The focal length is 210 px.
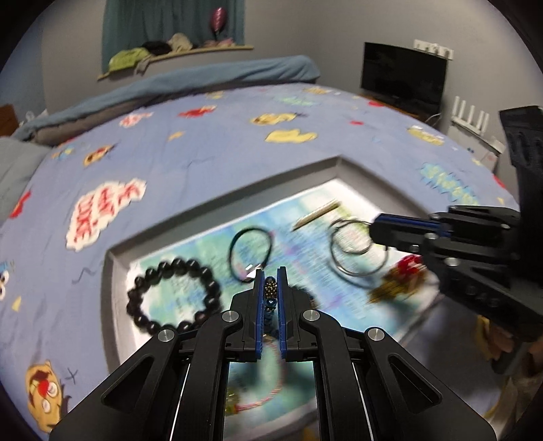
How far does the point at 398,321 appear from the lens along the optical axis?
13.1 centimetres

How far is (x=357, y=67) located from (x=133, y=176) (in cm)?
194.2

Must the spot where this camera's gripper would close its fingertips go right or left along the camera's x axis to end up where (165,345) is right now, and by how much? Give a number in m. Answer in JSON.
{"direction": "left", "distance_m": 0.038}

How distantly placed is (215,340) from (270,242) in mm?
138

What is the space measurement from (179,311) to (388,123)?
668mm

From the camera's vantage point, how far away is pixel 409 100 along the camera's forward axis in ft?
3.39

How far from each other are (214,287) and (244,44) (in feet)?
7.90

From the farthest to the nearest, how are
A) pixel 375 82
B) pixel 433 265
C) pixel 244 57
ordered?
1. pixel 244 57
2. pixel 375 82
3. pixel 433 265

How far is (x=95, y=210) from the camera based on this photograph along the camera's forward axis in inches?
9.28

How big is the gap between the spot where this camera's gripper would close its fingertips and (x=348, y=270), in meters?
0.08

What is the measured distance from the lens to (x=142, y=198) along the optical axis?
25.6 cm

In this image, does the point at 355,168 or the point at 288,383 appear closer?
the point at 288,383

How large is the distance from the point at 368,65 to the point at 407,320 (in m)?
1.81

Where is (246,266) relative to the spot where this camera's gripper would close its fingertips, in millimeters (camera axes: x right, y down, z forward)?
(-22, 2, 50)

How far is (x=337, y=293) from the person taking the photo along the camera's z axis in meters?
0.16

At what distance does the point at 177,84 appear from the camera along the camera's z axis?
0.77 meters

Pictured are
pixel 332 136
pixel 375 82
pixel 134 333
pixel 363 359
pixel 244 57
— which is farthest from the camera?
pixel 244 57

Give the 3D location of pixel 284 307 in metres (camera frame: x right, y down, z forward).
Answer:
(0.006, 0.037, 0.088)

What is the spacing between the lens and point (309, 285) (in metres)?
0.17

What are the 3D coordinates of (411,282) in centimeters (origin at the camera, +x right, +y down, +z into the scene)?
(12.4, 5.2, 15.0)

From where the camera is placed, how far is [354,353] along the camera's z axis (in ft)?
0.21

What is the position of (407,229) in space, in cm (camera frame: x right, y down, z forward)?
(8.9, 0.3, 11.6)

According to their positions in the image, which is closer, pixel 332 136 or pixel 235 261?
pixel 235 261

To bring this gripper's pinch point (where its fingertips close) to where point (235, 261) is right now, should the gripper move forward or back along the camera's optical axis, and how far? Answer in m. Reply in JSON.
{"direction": "forward", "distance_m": 0.054}

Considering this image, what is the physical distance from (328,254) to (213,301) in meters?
0.11

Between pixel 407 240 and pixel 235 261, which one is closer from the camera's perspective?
pixel 407 240

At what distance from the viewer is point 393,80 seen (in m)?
1.06
